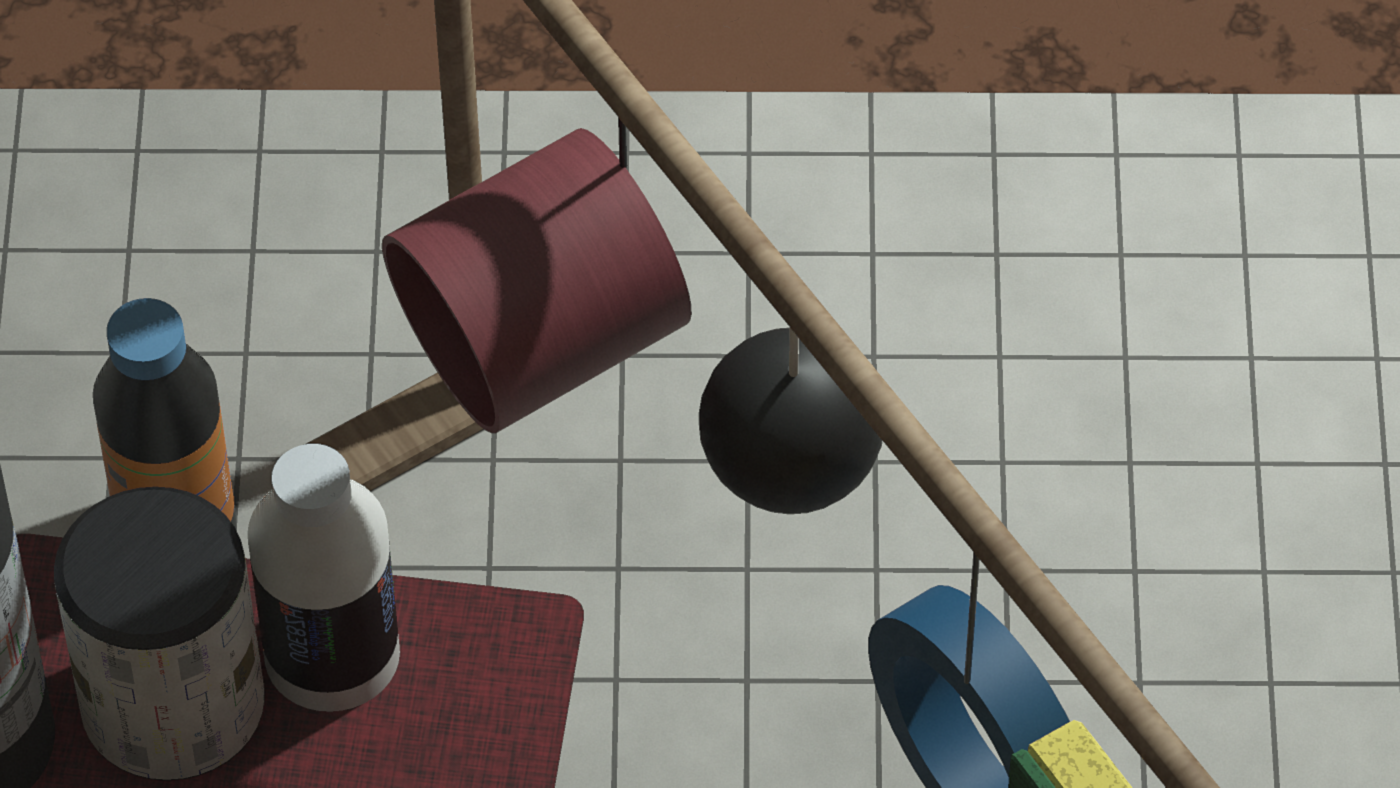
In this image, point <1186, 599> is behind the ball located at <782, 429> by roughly 1 ft.
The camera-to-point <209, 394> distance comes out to 7 ft.
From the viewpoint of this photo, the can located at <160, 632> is 7 ft away.
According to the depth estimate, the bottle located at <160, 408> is 7 ft from the camera.
